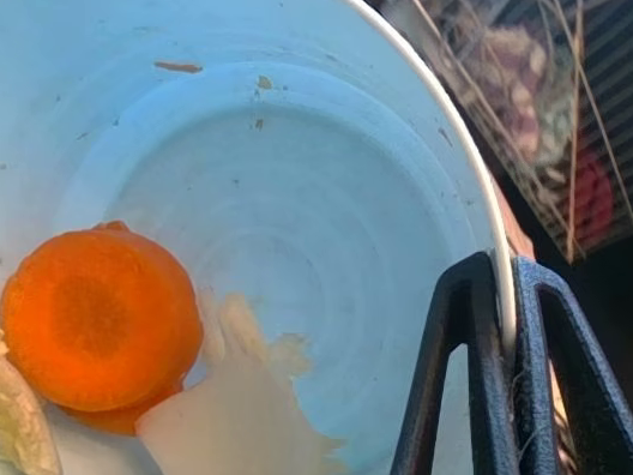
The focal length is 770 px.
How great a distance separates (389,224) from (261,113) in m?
0.04

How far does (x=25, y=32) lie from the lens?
0.500ft

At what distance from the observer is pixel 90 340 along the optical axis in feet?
0.56

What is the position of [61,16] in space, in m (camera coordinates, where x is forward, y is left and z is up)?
(0.150, 0.045, 0.039)

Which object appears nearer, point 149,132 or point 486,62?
point 149,132

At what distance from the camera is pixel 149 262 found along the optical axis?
17.2 cm

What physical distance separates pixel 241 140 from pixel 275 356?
0.158 feet

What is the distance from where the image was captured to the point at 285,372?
0.18 m

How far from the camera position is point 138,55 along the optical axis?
0.16 m

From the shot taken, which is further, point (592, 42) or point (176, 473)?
point (592, 42)

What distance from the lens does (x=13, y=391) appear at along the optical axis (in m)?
0.17

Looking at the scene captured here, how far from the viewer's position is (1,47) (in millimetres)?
154

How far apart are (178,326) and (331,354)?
1.32 inches

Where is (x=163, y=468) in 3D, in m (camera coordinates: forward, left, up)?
(0.174, 0.033, -0.051)

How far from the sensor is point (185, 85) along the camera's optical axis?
169mm

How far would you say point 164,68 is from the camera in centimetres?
16.6

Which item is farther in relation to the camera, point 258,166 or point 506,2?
point 506,2

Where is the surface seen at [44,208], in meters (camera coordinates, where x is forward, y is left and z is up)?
(0.179, 0.058, 0.006)

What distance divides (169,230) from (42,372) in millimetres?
40
